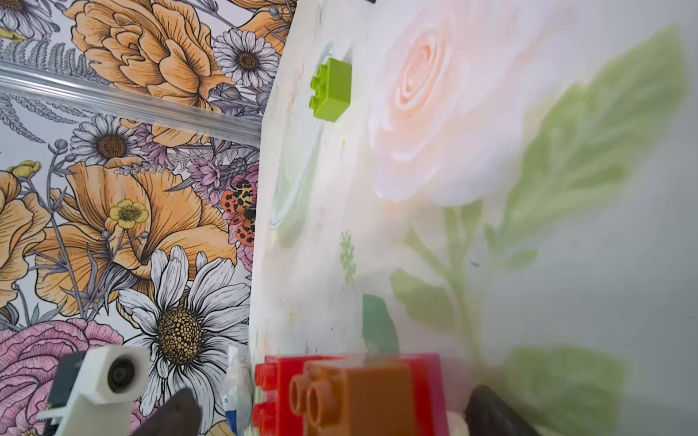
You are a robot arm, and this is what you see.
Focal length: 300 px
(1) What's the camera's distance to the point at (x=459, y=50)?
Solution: About 13.1cm
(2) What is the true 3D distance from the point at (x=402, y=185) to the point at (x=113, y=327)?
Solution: About 61.8cm
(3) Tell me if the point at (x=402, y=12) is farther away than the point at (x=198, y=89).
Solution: No
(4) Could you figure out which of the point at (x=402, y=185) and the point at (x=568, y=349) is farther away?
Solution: The point at (x=402, y=185)
